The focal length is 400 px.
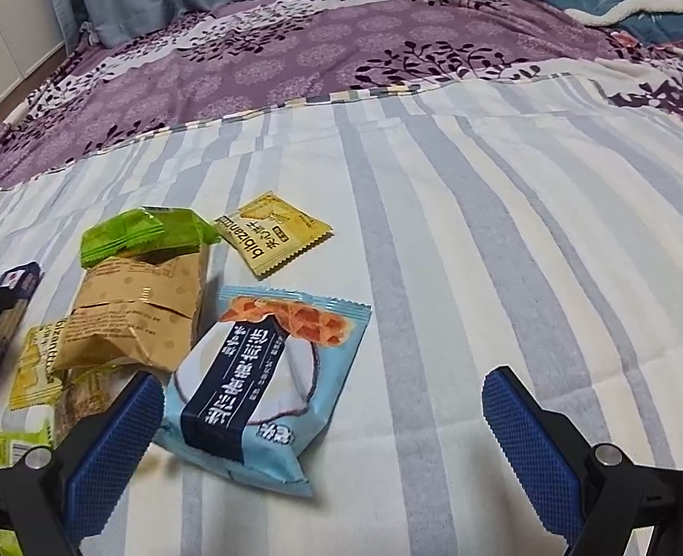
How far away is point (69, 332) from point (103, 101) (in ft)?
2.60

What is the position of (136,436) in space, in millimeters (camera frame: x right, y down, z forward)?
(-53, 42, 89)

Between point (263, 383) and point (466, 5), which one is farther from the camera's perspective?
point (466, 5)

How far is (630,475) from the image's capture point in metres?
0.06

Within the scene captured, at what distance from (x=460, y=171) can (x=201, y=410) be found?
23.7cm

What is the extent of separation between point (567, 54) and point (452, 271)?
616 mm

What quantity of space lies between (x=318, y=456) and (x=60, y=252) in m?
0.31

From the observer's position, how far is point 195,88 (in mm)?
635

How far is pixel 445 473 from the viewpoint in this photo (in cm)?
14.4

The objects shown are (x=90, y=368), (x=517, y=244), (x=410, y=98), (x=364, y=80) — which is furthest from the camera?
(x=364, y=80)

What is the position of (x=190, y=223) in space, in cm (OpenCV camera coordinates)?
(-9.3, -3.3, 23.2)

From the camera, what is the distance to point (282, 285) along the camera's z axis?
0.746 ft

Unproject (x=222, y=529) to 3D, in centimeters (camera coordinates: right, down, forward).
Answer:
(-4.9, 10.8, 14.0)

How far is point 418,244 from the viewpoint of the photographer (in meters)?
0.23

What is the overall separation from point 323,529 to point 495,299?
0.445 feet

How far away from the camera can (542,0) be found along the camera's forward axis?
73.1cm

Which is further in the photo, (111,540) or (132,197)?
(132,197)

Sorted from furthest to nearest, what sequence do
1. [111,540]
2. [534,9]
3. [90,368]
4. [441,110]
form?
[534,9] > [441,110] > [90,368] > [111,540]

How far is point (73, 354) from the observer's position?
179 millimetres

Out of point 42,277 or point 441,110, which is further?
point 441,110

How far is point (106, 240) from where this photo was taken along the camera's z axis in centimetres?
20.5

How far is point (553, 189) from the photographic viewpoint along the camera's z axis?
0.25 m

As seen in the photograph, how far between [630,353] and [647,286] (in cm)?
4.9
